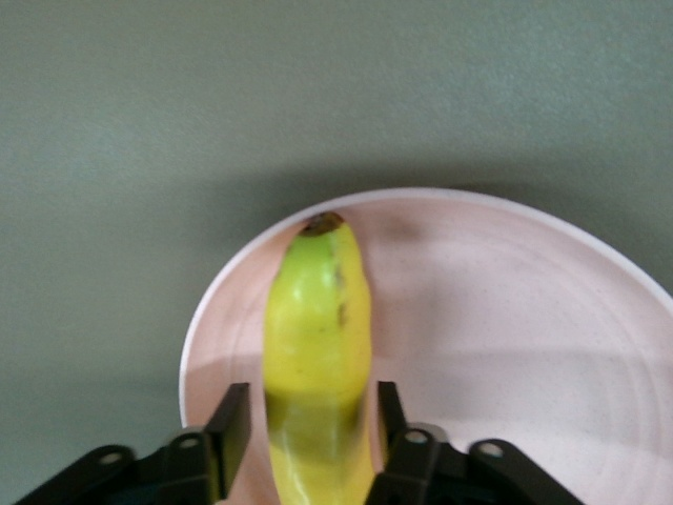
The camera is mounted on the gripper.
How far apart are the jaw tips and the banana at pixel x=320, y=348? Something like 1.8 inches.
